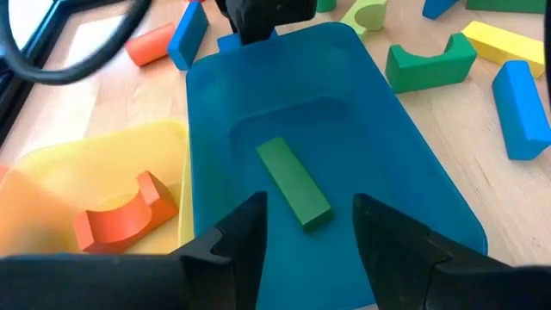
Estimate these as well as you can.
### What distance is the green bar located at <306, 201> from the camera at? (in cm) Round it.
19 centimeters

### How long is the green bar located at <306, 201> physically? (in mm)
74 millimeters

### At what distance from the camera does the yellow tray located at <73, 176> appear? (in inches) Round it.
8 inches

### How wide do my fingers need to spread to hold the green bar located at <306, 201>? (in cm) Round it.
2 centimeters

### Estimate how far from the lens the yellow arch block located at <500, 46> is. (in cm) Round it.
23 centimeters

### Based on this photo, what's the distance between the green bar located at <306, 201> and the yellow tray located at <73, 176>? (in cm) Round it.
17 centimeters

